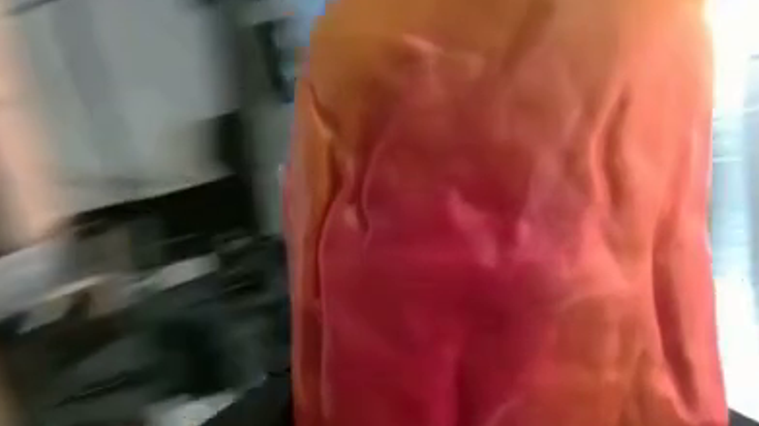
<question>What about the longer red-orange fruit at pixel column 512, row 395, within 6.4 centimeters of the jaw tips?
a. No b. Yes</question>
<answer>b.</answer>
